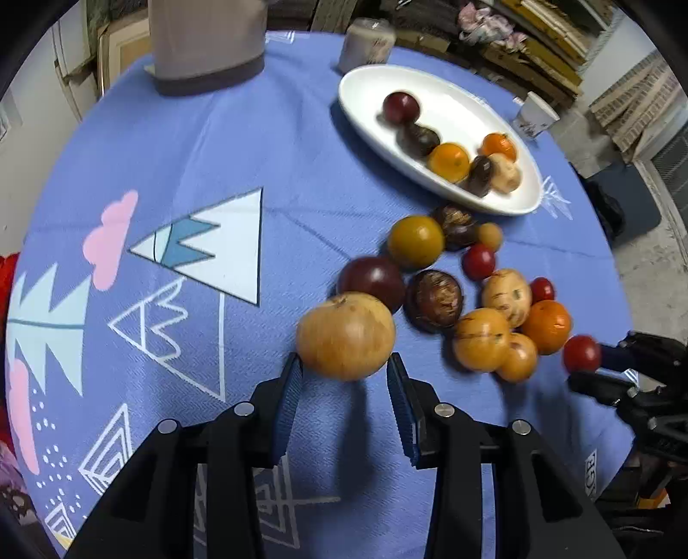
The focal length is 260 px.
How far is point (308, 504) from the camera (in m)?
0.120
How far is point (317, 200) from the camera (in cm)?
18.9
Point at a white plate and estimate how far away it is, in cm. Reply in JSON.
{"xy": [462, 119], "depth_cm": 28.2}
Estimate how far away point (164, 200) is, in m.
0.162
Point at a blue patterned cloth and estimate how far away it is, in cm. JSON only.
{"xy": [189, 225], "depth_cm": 16.1}
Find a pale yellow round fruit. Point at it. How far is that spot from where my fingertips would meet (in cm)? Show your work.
Where the fingertips would meet: at (345, 361), depth ~ 13.1 cm
Pale yellow round fruit: at (345, 338), depth ~ 10.2 cm
Ahead = object depth - fingertip depth = 10.2 - 13.1 = -2.9 cm
Right of the fingertips ~ 0.0 cm
Down from the fingertips ~ -1.7 cm
Total distance = sqrt(ahead**2 + right**2 + down**2) = sqrt((-2.9)**2 + 0.0**2 + (-1.7)**2) = 3.4 cm
